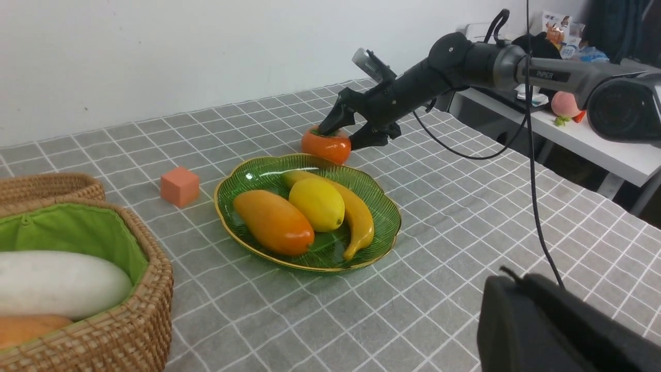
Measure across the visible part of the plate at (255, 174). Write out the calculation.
Actual size ≈ 25.9 cm
Edges: (218, 185), (395, 241)
Size in the image = √((395 − 218)² + (241 − 185)²) = 186 px
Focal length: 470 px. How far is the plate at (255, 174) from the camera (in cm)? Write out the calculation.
Depth = focal length × actual size ÷ size in the image = 470 × 25.9 ÷ 186 = 65.4 cm
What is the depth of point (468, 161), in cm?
99.0
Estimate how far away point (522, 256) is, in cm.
73.6
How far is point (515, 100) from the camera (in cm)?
138.2
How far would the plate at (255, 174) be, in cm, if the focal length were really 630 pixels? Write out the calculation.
Depth = focal length × actual size ÷ size in the image = 630 × 25.9 ÷ 186 = 87.7 cm
